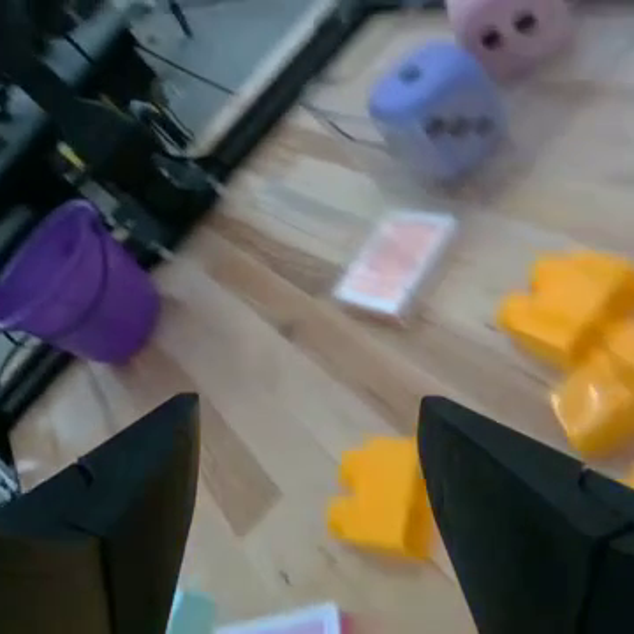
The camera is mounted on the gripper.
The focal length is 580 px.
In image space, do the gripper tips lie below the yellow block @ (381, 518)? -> No.
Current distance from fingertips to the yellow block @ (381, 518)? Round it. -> Measured at the fingertips, my distance to the yellow block @ (381, 518) is 0.24 meters.
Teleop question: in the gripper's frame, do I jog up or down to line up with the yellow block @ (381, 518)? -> To aim directly at the yellow block @ (381, 518), the end effector must shift, in its own frame, down.
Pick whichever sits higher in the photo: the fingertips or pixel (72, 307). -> In the photo, pixel (72, 307) appears higher than the fingertips.
